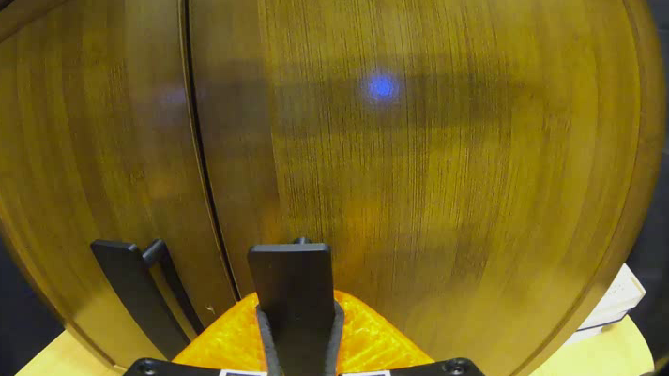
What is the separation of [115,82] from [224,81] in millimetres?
63

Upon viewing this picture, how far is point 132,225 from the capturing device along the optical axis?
149 millimetres

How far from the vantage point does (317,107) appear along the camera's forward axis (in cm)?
12.0

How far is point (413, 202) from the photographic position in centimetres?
13.8

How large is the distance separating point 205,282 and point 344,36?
17.0 centimetres

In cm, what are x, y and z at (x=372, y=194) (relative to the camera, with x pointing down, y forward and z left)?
(0.4, 13.6, -1.7)

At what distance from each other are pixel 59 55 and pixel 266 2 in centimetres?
13.4

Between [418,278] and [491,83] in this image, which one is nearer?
[491,83]

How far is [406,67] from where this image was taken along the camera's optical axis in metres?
0.11

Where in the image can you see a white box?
(611, 300)

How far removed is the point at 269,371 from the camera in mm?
72

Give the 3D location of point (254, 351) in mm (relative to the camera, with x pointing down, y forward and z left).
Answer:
(64, 86, 25)

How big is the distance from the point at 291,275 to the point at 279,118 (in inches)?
2.87

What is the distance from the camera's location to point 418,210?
0.457 feet

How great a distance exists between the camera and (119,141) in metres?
0.13

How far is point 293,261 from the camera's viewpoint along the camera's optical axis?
10.9 cm

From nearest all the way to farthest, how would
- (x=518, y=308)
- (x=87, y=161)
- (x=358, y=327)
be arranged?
1. (x=358, y=327)
2. (x=87, y=161)
3. (x=518, y=308)

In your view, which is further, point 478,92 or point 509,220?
point 509,220
